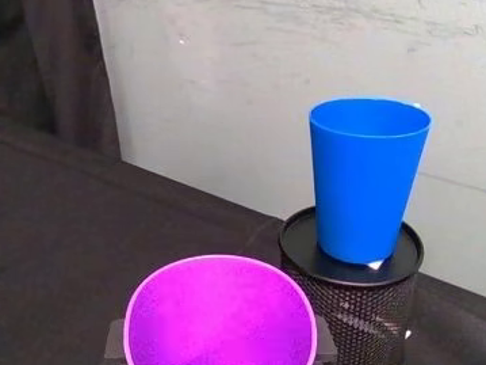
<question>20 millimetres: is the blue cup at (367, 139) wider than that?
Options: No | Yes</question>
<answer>Yes</answer>
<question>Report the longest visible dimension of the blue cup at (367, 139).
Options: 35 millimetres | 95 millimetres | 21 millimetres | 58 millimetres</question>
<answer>95 millimetres</answer>
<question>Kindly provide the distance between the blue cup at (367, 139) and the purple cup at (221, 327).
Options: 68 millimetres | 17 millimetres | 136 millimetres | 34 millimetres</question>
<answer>136 millimetres</answer>
